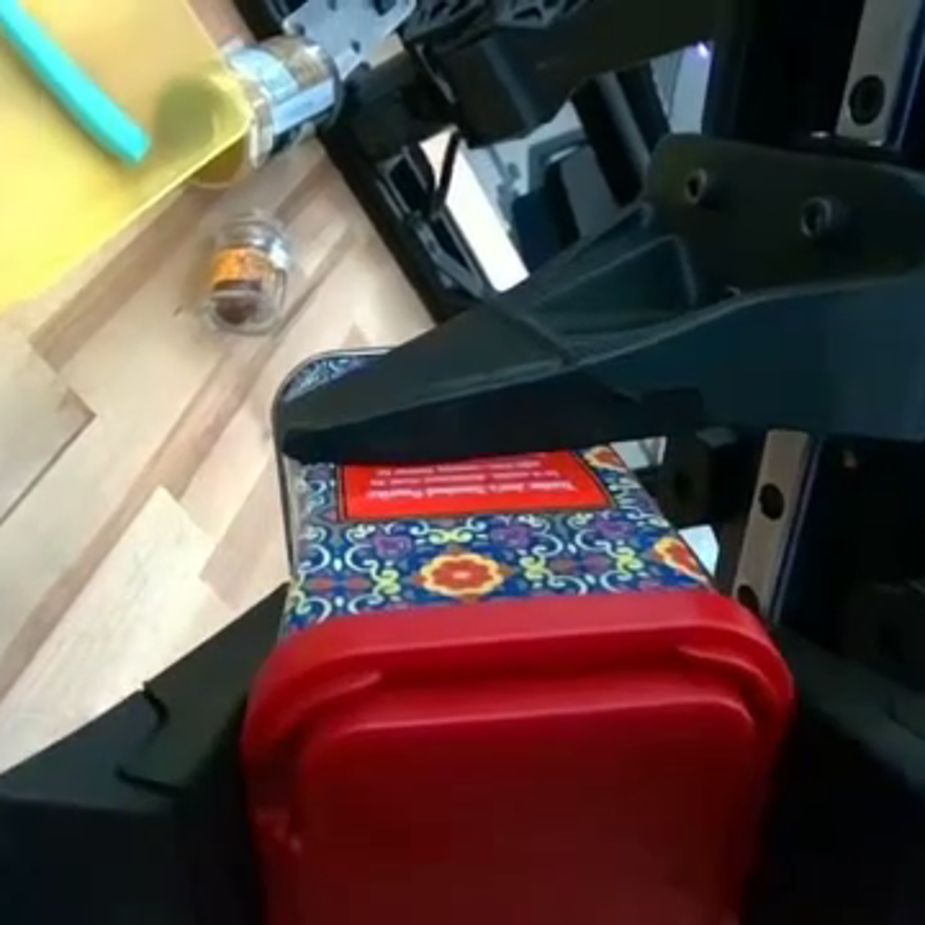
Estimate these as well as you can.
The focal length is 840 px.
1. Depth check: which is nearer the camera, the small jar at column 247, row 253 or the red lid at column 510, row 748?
I'd say the red lid.
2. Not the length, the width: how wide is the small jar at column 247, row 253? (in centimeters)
roughly 3.8 cm
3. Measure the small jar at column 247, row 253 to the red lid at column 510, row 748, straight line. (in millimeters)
I get 400 mm.
